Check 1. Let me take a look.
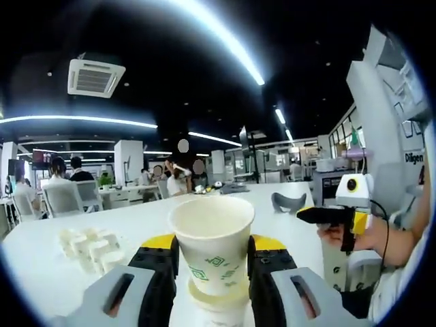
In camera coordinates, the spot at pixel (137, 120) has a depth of 3.37 m.
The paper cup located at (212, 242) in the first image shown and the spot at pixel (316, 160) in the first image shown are 3.07 m apart.
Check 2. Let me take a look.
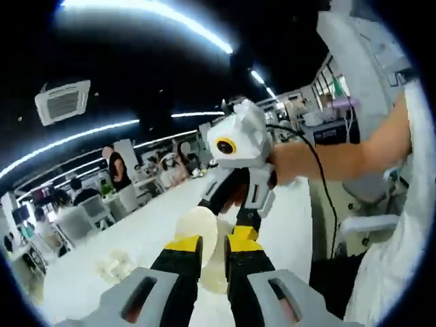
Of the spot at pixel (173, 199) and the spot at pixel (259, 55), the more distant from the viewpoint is the spot at pixel (259, 55).
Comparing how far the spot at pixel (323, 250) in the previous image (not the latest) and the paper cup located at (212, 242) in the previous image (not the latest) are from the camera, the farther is the spot at pixel (323, 250) in the previous image (not the latest).
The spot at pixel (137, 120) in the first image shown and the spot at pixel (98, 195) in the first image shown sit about 2.56 m from each other.
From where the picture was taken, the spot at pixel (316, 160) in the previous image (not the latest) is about 2.38 m away.
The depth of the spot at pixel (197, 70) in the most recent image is 2.54 m.
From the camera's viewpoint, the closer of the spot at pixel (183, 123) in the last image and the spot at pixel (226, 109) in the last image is the spot at pixel (226, 109) in the last image.
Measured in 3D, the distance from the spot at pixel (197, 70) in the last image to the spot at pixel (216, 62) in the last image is 0.46 m.
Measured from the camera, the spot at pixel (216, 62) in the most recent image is 2.42 m away.
